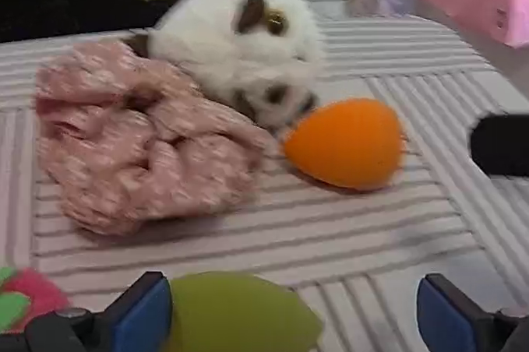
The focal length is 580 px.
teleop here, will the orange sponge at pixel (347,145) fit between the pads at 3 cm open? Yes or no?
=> no
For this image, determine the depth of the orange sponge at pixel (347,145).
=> 24.6 cm
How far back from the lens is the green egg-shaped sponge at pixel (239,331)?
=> 16.6 cm
